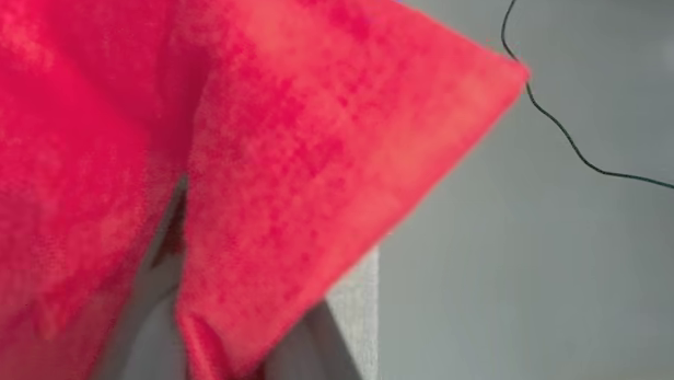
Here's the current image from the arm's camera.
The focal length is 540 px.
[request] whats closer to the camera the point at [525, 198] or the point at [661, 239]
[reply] The point at [525, 198].
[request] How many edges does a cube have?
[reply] Twelve edges
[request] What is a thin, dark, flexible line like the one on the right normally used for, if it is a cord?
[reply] A cord is normally used for carrying power or signals, or for tying things.
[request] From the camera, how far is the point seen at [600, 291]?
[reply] Roughly 129 cm.
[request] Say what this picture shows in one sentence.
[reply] It shows a close view of a red-pink cloth in front of a gripper, over a plain grey surface.
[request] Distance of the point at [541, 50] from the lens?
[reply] Roughly 124 cm.
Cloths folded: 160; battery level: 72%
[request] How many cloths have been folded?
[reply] 160 cloths have been folded.
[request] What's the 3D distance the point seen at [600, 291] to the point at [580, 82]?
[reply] Roughly 44 cm.
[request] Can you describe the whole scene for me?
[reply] A bright red-pink piece of fabric fills much of the left and middle of the view, coming to a pointed corner on the right. Grey gripper fingers are partly visible beneath it at the bottom. Behind it is a plain grey surface with a thin, dark, wavy line on the right and a pale patch near the bottom.
